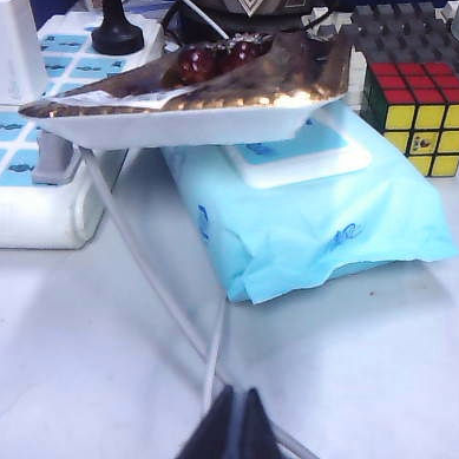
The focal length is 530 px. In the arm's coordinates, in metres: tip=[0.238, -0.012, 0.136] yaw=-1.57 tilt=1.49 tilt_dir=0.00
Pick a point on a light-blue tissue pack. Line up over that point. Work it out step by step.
Light-blue tissue pack: pixel (275, 241)
Where the gripper would land: below the picture
Error right in the picture ≈ 0.001 m
Error up in the picture ≈ 0.129 m
Picture right, in the arm's axes = (cos(yaw), sin(yaw)) = (cos(-1.57), sin(-1.57)) = (0.001, -1.000)
Picture up, in the arm's axes = (-sin(yaw), cos(yaw)) = (1.000, 0.001)
Move = error right × picture right + error up × picture up = 0.001 × (0.001, -1.000) + 0.129 × (1.000, 0.001) = (0.129, -0.001) m
New position = tip + move = (0.238, -0.012) + (0.129, -0.001) = (0.367, -0.013) m
Length of the move = √(0.129² + (-0.001)²) = 0.129 m
Lined up before the move (within 0.02 m)? 0.129 ≥ 0.02, so no
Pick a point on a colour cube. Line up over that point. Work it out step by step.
Colour cube: pixel (419, 105)
Where the gripper would land: below the picture
Error right in the picture ≈ 0.083 m
Error up in the picture ≈ 0.230 m
Picture right, in the arm's axes = (cos(yaw), sin(yaw)) = (cos(-1.57), sin(-1.57)) = (0.001, -1.000)
Picture up, in the arm's axes = (-sin(yaw), cos(yaw)) = (1.000, 0.001)
Move = error right × picture right + error up × picture up = 0.083 × (0.001, -1.000) + 0.230 × (1.000, 0.001) = (0.230, -0.083) m
New position = tip + move = (0.238, -0.012) + (0.230, -0.083) = (0.468, -0.095) m
Length of the move = √(0.230² + (-0.083)²) = 0.245 m
Lined up before the move (within 0.02 m)? 0.245 ≥ 0.02, so no
